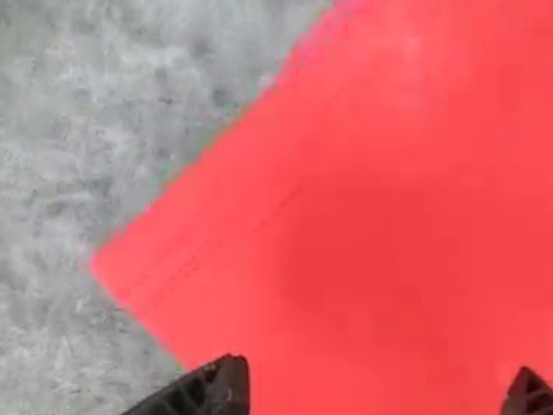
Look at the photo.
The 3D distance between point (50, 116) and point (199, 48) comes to 0.044 metres.
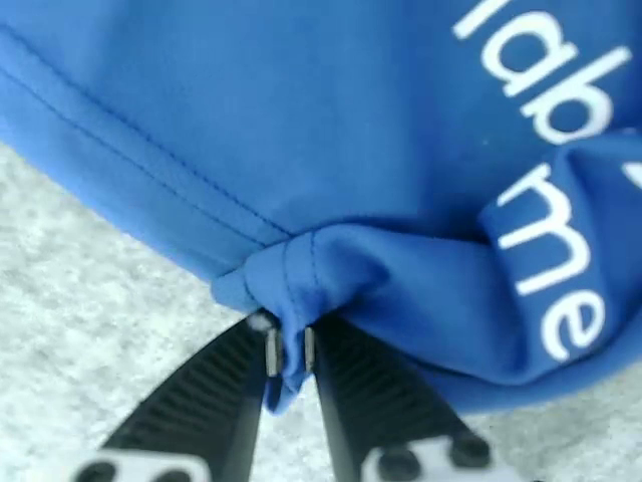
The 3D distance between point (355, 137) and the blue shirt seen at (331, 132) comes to 0.006 metres.
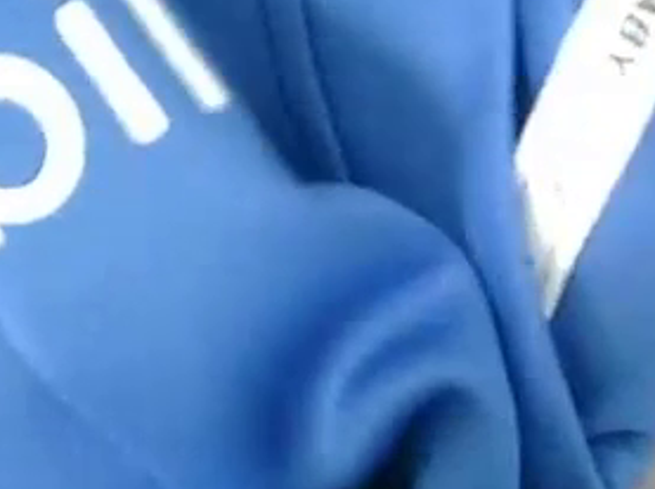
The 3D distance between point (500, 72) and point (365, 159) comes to 0.018 metres.
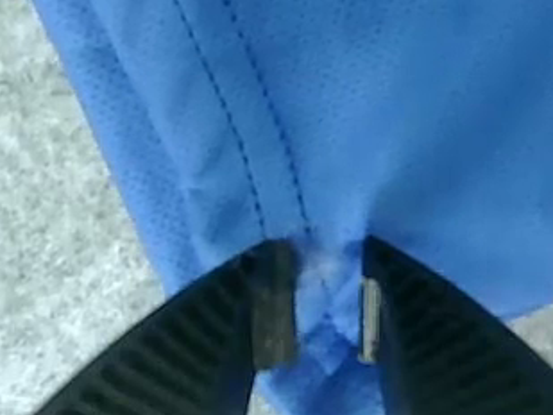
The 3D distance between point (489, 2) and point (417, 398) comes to 0.051 metres.
